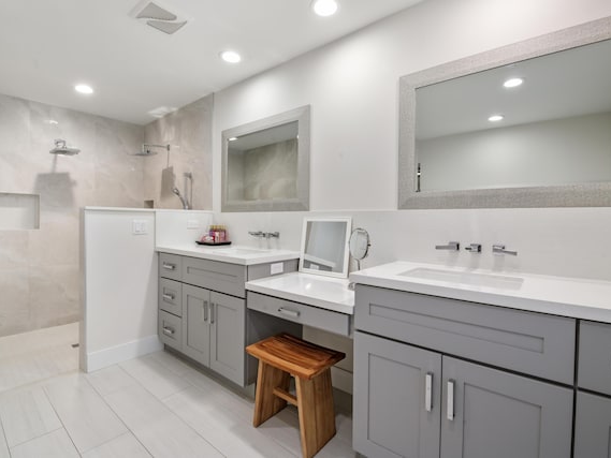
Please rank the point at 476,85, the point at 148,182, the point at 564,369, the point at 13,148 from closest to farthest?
the point at 564,369 < the point at 476,85 < the point at 13,148 < the point at 148,182

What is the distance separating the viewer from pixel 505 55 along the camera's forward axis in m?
1.46

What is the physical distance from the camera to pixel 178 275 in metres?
2.38

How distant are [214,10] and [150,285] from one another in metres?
2.08

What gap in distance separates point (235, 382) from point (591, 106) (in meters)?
2.30

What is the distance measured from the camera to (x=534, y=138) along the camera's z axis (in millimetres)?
1404

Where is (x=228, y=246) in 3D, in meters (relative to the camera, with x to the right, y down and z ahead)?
(-0.69, 0.15, 2.73)

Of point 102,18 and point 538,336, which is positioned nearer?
point 538,336

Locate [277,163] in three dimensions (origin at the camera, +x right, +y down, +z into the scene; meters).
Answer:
(-0.22, -0.52, 2.43)

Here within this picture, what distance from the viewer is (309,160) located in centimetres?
220

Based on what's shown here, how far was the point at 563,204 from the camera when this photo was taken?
1334 mm

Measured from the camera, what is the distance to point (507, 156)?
1468 mm

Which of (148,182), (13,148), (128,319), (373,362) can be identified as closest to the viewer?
(373,362)

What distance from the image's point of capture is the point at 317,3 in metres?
1.74

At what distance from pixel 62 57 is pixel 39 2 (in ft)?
2.19

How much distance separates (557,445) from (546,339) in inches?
12.6

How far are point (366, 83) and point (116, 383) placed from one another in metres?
2.59

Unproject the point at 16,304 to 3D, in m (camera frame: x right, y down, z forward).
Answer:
(-2.82, 0.73, 2.99)

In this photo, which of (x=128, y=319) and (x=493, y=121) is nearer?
(x=493, y=121)

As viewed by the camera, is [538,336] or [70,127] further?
[70,127]

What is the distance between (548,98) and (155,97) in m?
3.22

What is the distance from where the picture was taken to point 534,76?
1.40m

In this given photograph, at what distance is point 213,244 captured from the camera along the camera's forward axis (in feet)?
8.72
